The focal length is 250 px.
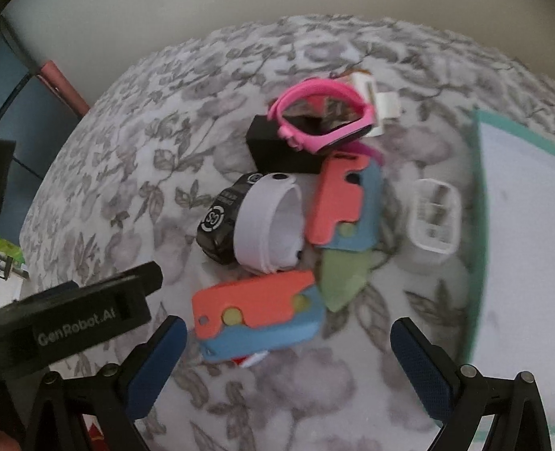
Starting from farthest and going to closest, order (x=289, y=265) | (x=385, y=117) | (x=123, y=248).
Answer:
(x=123, y=248), (x=385, y=117), (x=289, y=265)

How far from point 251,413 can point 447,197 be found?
175 millimetres

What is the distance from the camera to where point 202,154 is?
23.5cm

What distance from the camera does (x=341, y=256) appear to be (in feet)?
0.468

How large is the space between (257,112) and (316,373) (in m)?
0.240

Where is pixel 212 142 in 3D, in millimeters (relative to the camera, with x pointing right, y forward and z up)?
(-67, 239, 87)

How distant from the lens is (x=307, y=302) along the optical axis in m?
0.129

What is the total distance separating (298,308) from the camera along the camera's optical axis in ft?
0.415

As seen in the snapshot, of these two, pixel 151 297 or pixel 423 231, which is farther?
pixel 151 297

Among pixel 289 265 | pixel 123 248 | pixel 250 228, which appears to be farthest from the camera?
pixel 123 248

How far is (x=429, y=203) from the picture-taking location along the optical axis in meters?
0.110

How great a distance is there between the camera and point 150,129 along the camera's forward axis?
298 mm

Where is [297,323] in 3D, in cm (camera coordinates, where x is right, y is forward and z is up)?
(1.0, 12.1, -5.1)

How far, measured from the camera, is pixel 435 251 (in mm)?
102

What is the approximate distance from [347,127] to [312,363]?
0.476 ft

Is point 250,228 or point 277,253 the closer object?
point 250,228

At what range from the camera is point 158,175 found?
0.244 meters

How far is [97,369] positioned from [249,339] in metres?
0.210

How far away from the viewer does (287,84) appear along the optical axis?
25.0 centimetres

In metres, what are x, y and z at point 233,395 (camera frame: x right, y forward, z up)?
(-0.030, 0.133, -0.111)

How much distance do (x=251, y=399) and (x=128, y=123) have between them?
436 millimetres

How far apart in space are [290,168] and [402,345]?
144 millimetres

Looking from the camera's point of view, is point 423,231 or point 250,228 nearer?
point 423,231
